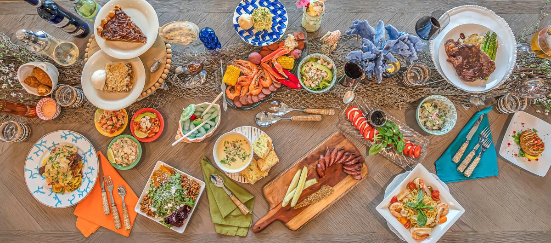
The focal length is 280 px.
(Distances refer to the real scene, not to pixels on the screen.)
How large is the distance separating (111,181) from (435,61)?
258 cm

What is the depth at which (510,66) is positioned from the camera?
205 cm

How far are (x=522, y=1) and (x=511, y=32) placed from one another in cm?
49

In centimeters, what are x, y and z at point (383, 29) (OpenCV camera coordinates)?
(77, -66, 202)

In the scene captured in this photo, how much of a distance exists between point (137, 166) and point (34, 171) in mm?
757

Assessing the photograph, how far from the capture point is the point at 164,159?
2.20m

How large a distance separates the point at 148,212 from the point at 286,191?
1015 mm

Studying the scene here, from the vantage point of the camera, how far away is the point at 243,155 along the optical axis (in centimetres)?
210

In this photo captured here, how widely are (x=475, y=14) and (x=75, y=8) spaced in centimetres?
301

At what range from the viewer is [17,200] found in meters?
2.18

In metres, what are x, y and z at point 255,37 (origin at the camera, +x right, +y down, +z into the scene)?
(-0.15, -0.64, 2.16)

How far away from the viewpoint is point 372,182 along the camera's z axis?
219 centimetres

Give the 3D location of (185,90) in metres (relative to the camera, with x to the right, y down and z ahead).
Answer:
(-0.71, -0.24, 2.21)

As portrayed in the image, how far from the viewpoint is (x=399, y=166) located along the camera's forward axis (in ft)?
7.17

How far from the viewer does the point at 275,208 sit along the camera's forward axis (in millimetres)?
2123

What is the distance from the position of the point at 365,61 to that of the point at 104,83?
1834mm

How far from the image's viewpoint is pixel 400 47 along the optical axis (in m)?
1.93

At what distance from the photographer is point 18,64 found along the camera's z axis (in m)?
2.21
